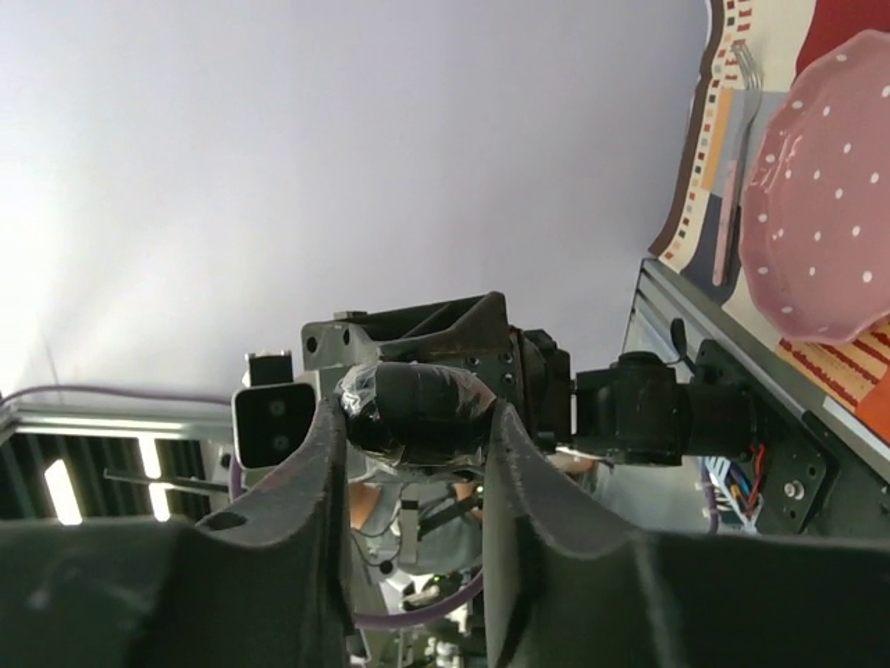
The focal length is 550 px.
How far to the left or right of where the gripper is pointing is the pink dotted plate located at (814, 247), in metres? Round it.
0.27 metres to the right
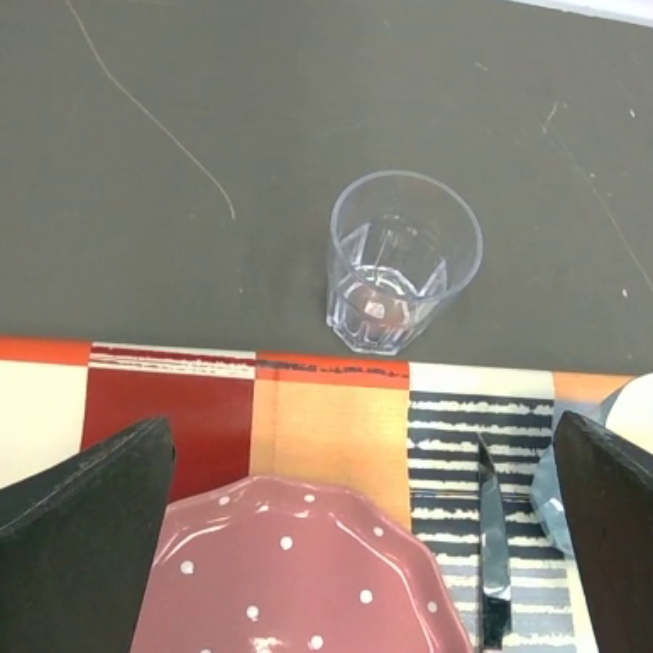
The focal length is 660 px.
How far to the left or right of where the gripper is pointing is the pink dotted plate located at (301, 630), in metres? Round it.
0.03 metres to the left
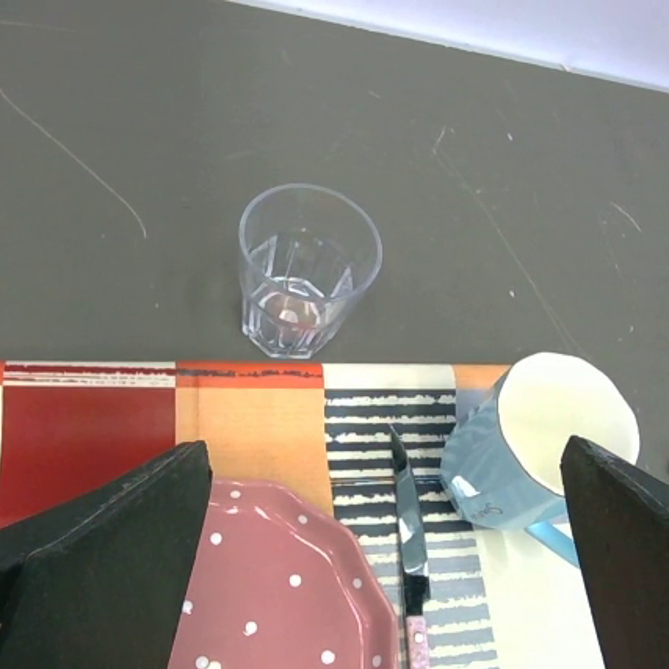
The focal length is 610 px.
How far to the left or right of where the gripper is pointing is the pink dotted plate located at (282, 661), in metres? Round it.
0.05 metres to the left
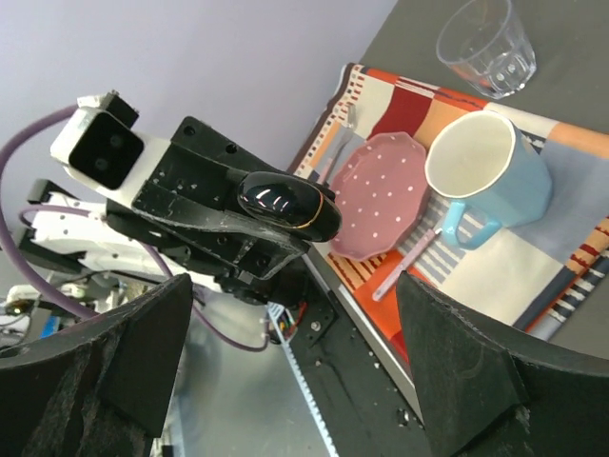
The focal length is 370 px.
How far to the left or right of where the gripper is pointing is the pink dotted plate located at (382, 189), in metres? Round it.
0.12 metres to the right
